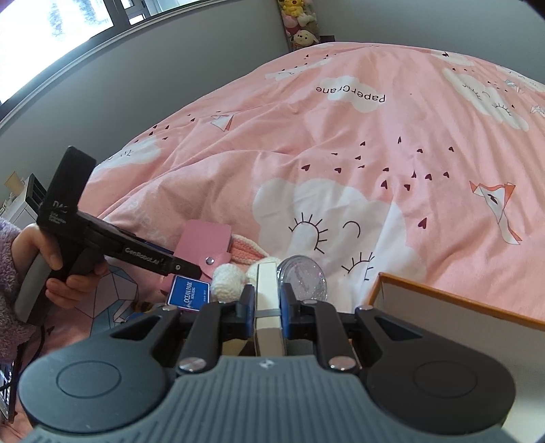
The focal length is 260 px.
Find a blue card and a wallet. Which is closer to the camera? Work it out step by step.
Blue card: at (189, 292), depth ~ 22.1 cm
Wallet: at (204, 238), depth ~ 30.3 cm
Depths: 22.1 < 30.3
Closer to the camera: blue card
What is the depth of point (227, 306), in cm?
9.4
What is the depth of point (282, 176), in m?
0.34
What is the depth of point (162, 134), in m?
0.51
